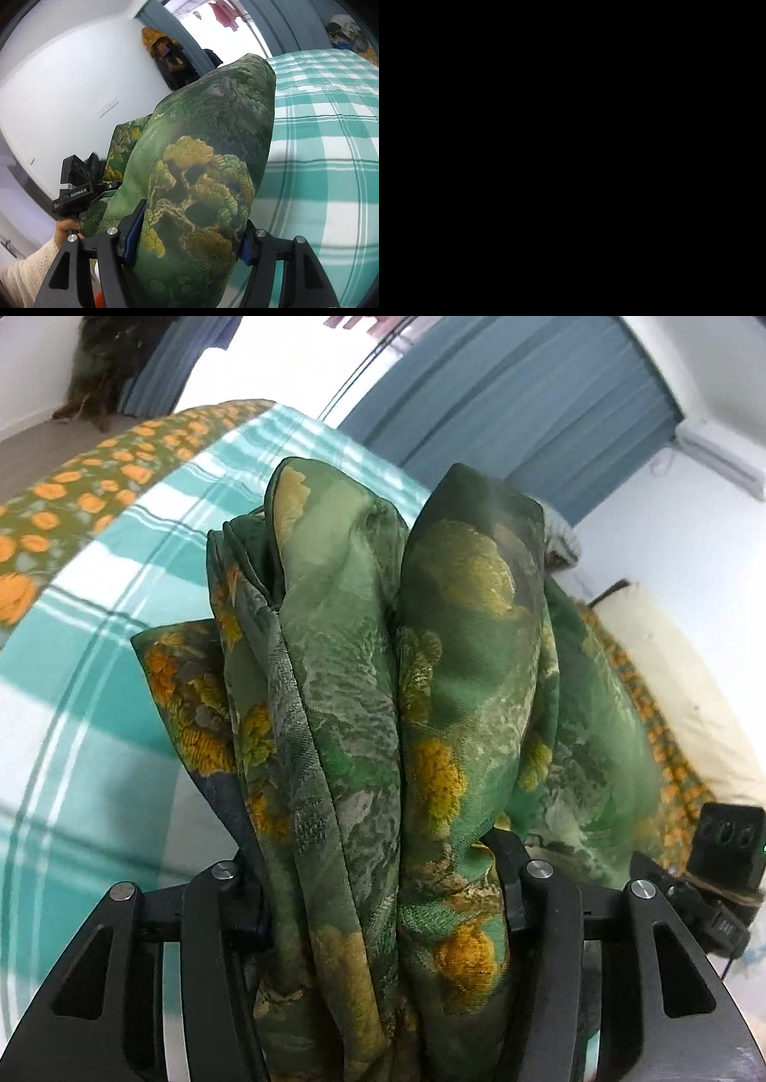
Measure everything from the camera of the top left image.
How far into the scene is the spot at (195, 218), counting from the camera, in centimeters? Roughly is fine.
Approximately 7 cm.
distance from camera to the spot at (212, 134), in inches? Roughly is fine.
Approximately 3 in.
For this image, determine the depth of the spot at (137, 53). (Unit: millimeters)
Approximately 1701 mm.
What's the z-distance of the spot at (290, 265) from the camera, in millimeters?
Approximately 50 mm.
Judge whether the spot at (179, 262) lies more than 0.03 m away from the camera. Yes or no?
Yes.
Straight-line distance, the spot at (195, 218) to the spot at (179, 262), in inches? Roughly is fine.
Approximately 1 in.
